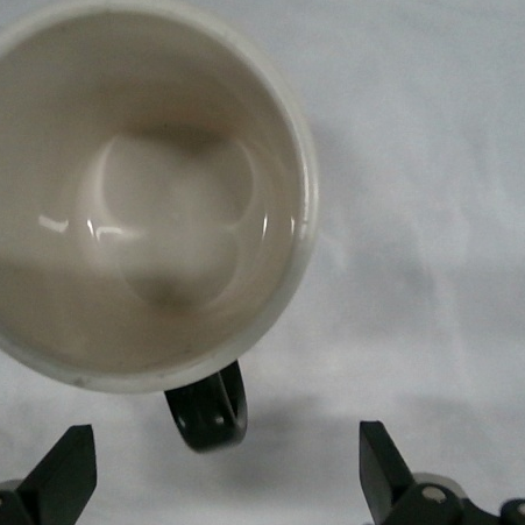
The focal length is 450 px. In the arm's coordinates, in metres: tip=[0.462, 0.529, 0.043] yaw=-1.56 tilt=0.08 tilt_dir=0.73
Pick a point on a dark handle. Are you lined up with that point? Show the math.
Dark handle: pixel (208, 410)
Going straight down, the gripper lands at: (235, 402)
Offset right in the picture ~ -0.001 m
Offset up in the picture ~ 0.022 m
Picture right, in the arm's axes = (cos(yaw), sin(yaw)) = (cos(-1.56), sin(-1.56)) = (0.011, -1.000)
Picture up, in the arm's axes = (-sin(yaw), cos(yaw)) = (1.000, 0.011)
Move = offset right * picture right + offset up * picture up = -0.001 * (0.011, -1.000) + 0.022 * (1.000, 0.011) = (0.022, 0.001) m
Goal = tip + move = (0.462, 0.529) + (0.022, 0.001) = (0.484, 0.530) m
Length of the move = sqrt(0.022**2 + 0.001**2) = 0.022 m
Lined up (within 0.02 m)? 0.022 >= 0.02, so no
